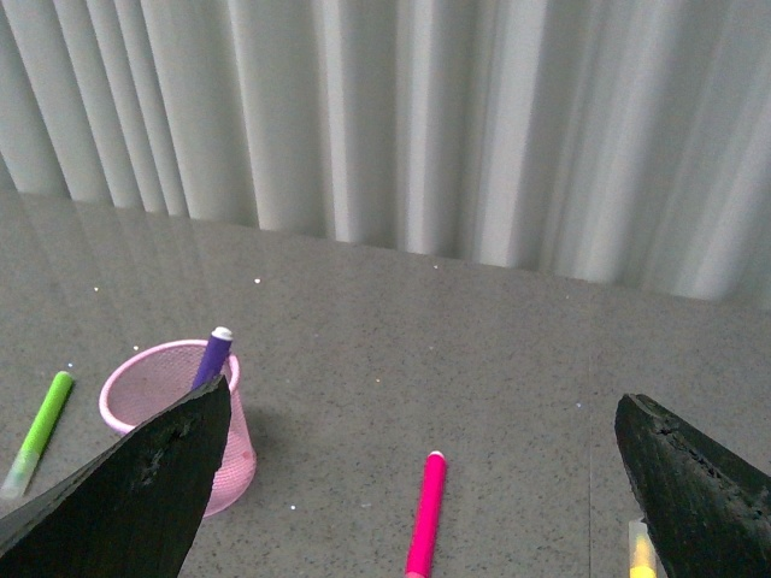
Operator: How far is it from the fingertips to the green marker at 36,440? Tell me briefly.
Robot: The green marker at 36,440 is located 431 millimetres from the end effector's fingertips.
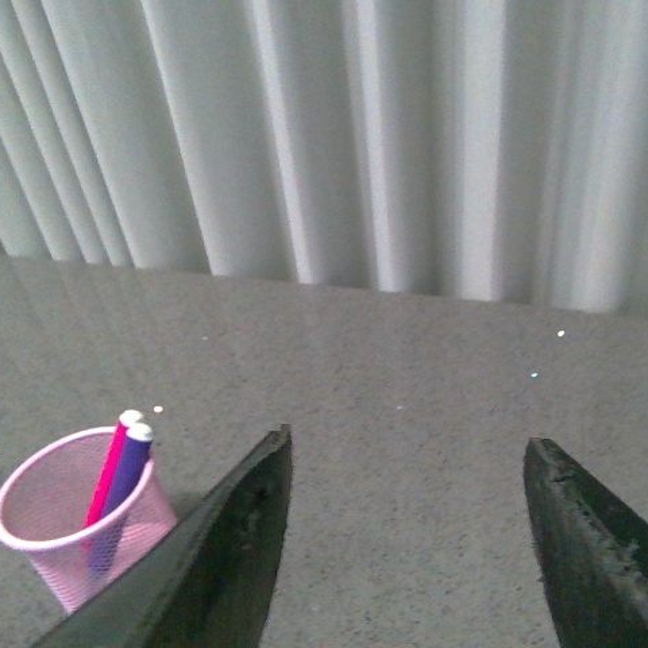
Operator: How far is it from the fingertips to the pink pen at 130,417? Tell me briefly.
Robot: The pink pen at 130,417 is located 270 millimetres from the end effector's fingertips.
